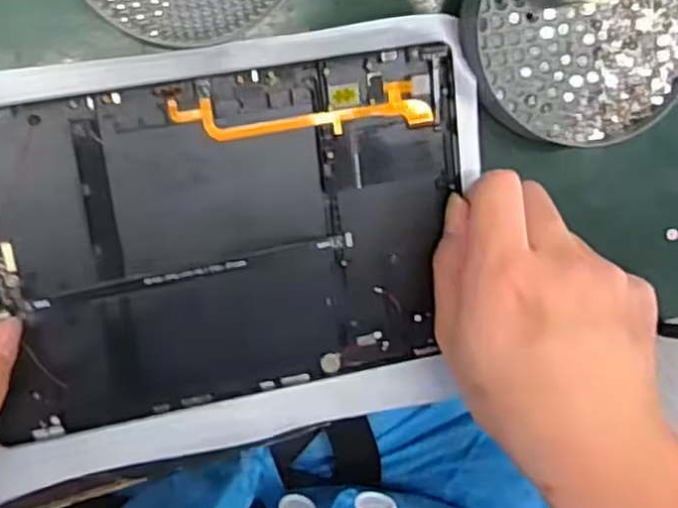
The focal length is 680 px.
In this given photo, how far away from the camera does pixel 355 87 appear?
1.042 ft

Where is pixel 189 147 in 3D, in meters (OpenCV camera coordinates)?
(-0.068, -0.048, 0.299)

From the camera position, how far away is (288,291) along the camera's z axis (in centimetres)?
33.6

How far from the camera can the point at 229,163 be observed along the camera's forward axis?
30.7cm

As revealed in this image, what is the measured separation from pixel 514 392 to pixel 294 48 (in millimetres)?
179

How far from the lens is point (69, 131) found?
0.278m

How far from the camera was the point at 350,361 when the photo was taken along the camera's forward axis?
0.359 meters

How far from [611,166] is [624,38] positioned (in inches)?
2.69

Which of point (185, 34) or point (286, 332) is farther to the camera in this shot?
point (286, 332)

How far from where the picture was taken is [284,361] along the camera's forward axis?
34.3 centimetres

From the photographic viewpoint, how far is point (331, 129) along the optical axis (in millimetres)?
320

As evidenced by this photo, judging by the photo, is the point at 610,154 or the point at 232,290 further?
the point at 610,154

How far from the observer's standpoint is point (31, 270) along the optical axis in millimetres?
291

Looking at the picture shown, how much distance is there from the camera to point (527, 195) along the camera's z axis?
33.6 cm

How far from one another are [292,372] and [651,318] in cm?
16.2

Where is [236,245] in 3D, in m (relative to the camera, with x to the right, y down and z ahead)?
(-0.049, -0.004, 0.320)

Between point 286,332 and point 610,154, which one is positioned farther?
point 610,154

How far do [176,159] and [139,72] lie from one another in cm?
4.2

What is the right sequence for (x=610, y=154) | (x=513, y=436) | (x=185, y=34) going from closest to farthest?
1. (x=185, y=34)
2. (x=513, y=436)
3. (x=610, y=154)

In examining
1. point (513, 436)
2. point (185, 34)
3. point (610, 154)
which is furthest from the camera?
point (610, 154)

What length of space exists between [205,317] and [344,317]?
0.071 meters

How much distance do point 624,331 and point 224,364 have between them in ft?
0.578

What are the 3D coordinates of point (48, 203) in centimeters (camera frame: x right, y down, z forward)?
(-12.9, -2.1, 28.4)
